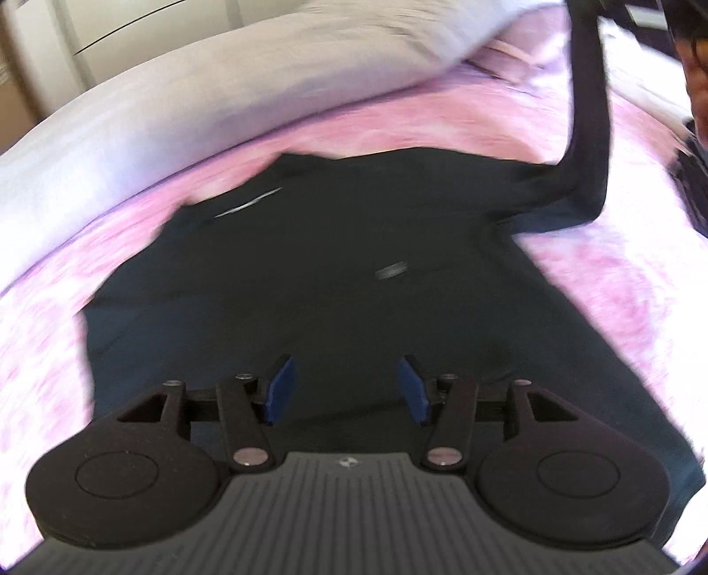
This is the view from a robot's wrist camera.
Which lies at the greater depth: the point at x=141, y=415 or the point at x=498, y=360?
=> The point at x=498, y=360.
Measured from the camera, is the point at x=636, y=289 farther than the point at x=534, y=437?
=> Yes.
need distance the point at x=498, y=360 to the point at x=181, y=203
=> Approximately 398 mm.
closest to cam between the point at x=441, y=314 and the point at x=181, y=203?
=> The point at x=441, y=314.
